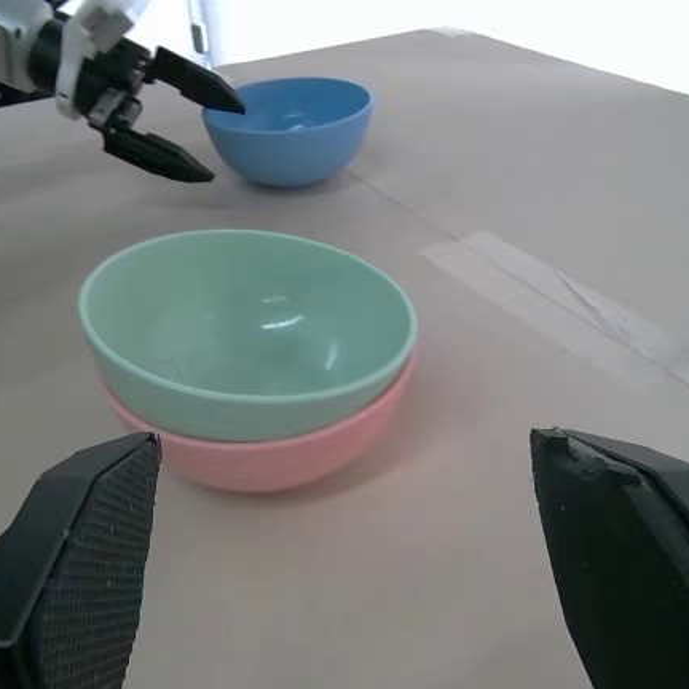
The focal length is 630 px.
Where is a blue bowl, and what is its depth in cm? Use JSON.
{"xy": [300, 115], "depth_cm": 53.7}
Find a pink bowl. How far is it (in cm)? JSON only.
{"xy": [257, 466], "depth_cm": 23.3}
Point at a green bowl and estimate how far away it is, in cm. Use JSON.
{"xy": [228, 335], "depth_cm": 32.0}
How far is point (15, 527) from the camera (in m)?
0.07
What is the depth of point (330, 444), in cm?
23.4
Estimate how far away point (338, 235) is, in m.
0.45
